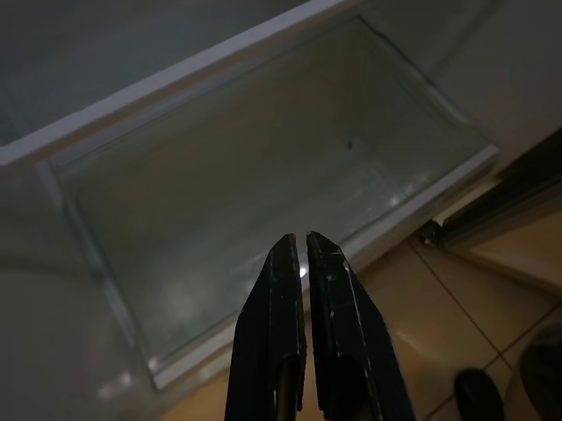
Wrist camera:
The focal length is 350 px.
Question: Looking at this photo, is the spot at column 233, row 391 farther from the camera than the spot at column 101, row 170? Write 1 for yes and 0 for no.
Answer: 0

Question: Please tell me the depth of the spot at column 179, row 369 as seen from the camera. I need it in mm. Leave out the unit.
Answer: 312

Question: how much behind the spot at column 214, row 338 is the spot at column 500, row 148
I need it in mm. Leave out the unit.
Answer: 105

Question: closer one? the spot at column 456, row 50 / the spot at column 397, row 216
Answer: spot at column 397, row 216

